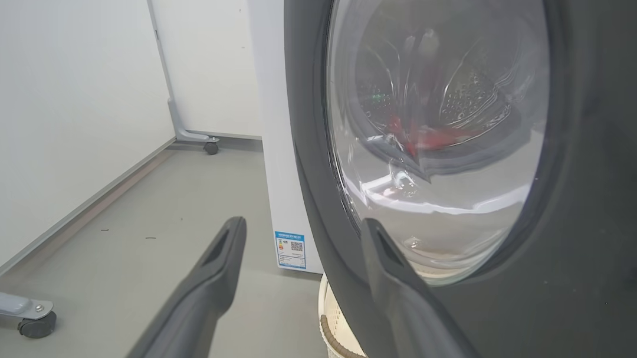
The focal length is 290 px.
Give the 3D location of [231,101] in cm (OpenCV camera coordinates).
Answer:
(-32.5, -28.7, 106.8)

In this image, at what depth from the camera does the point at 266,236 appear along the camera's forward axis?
760 millimetres

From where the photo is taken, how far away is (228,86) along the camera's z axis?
1.035m

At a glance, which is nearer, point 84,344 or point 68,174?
point 84,344

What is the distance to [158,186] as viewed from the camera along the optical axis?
97.9cm

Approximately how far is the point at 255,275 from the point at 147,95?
760 millimetres

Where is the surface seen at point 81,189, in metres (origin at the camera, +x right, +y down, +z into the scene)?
(-0.675, 0.029, 0.785)

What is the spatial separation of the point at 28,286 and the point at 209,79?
0.788 meters

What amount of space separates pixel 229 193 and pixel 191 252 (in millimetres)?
264

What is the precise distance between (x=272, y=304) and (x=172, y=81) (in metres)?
0.900

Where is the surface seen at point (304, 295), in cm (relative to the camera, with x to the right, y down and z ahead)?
(-2.9, 24.4, 60.5)

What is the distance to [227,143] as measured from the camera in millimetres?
1215

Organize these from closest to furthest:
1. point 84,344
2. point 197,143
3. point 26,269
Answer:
point 84,344, point 26,269, point 197,143

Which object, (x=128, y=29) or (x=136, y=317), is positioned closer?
(x=136, y=317)

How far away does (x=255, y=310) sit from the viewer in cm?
57.6

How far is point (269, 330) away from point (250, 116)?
771 millimetres

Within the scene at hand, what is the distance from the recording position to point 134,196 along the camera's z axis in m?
0.930

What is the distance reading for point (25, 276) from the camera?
2.117ft

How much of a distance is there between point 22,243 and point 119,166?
341 millimetres

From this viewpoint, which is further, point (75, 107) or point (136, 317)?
point (75, 107)

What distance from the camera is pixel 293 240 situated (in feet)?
1.918

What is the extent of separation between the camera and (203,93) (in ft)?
3.495

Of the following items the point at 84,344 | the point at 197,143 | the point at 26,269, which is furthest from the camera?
the point at 197,143
